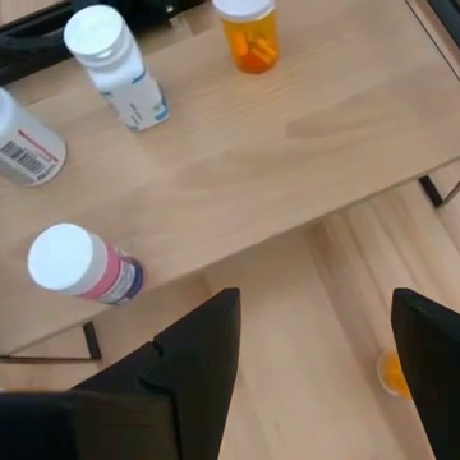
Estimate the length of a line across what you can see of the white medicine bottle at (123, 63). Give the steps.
Actual span ≈ 3.9 cm
Opposite edges: (92, 82), (141, 54)
Span in the image = √((141 - 92)² + (82 - 54)²) = 56 px
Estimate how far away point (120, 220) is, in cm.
31.7
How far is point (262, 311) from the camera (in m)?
0.433
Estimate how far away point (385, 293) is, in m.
0.429
